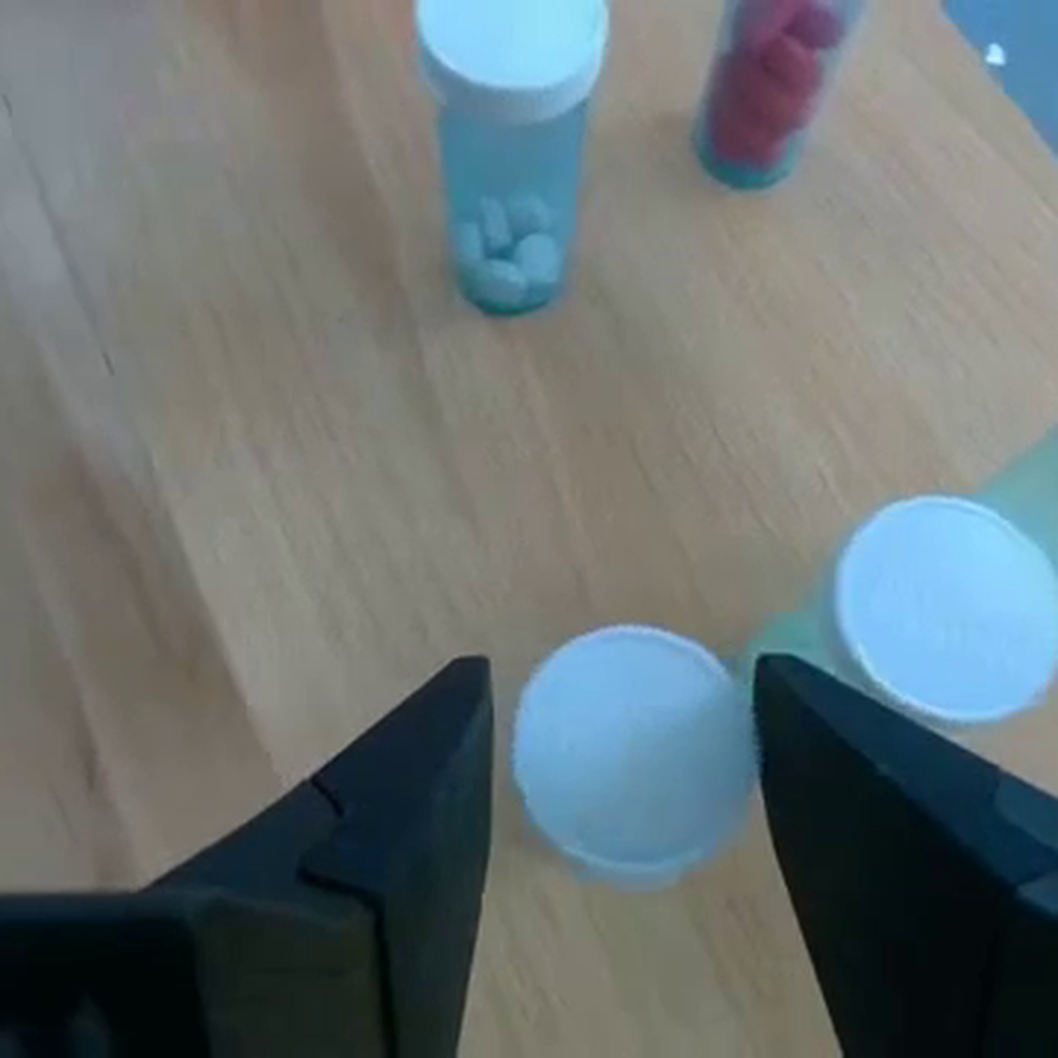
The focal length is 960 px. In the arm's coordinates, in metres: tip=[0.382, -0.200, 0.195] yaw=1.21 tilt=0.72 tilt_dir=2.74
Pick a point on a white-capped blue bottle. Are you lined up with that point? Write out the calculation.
White-capped blue bottle: pixel (624, 747)
Spot straight below the gripper: (641, 691)
Offset right in the image ~ -0.003 m
Offset up in the image ~ -0.009 m
Image right, in the arm's axes = (cos(yaw), sin(yaw)) = (cos(1.21), sin(1.21)) = (0.353, 0.936)
Image up, in the arm's axes = (-sin(yaw), cos(yaw)) = (-0.936, 0.353)
Move = offset right * image right + offset up * image up = -0.003 * (0.353, 0.936) + (-0.009) * (-0.936, 0.353) = (0.007, -0.006) m
Target = tip + move = (0.382, -0.200) + (0.007, -0.006) = (0.389, -0.206) m
Length of the move = sqrt(0.007**2 + (-0.006)**2) = 0.009 m
Lined up (within 0.02 m)? 0.009 < 0.02, so yes
